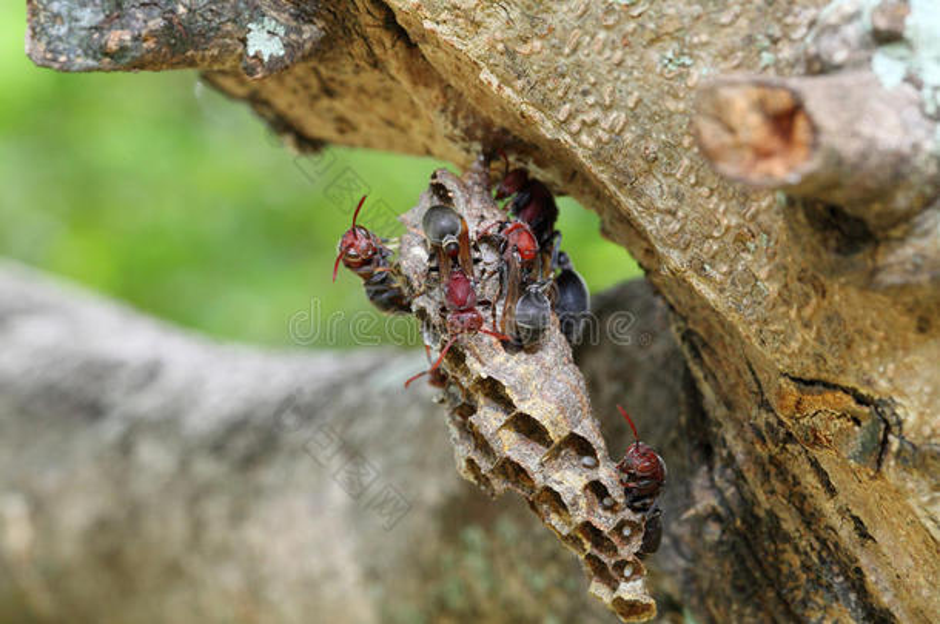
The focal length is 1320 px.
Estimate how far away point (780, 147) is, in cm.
9.1
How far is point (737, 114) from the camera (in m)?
0.09
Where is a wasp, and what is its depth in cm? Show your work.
Pixel: (372, 267)
Edge pixels: (353, 213), (399, 312)
Size in pixels = √((399 − 353)² + (312 − 213)²) = 109 px
Real size ≈ 1.1 cm
Depth = focal length × real size / size in pixels = 1320 × 1.1 / 109 = 13.3 cm
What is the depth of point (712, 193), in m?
0.11
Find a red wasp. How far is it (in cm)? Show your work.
Pixel: (643, 486)
Edge pixels: (621, 407), (654, 552)
Size in pixels = √((654 − 621)² + (552 − 407)²) = 149 px
Real size ≈ 1.4 cm
Depth = focal length × real size / size in pixels = 1320 × 1.4 / 149 = 12.4 cm
